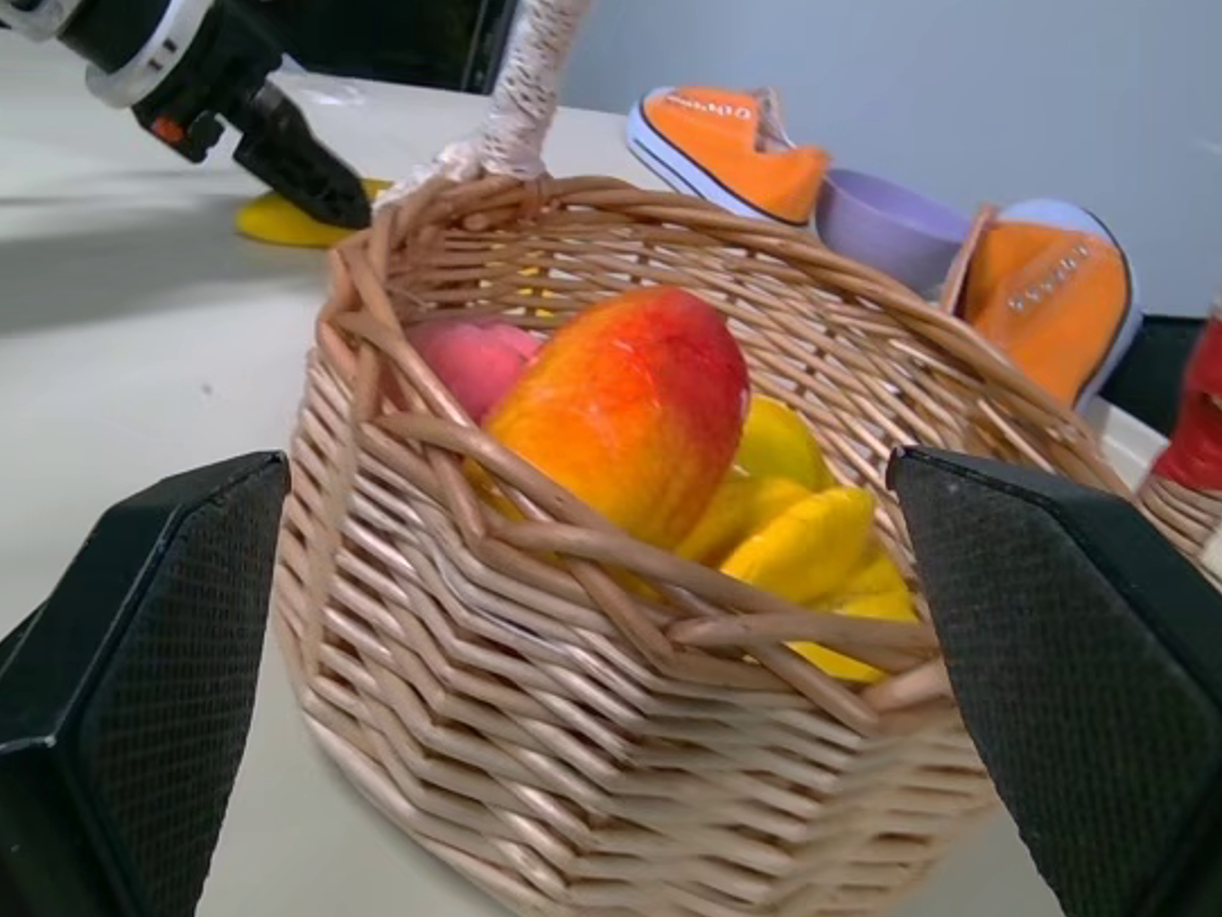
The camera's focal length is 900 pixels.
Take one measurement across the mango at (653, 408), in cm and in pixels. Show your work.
Real size ≈ 5.0 cm
Edge pixels: (553, 337), (731, 464)
Apparent size = √((731 - 553)² + (464 - 337)²) = 219 px
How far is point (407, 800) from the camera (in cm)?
18.4
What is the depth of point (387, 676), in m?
0.178
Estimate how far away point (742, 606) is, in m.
0.134
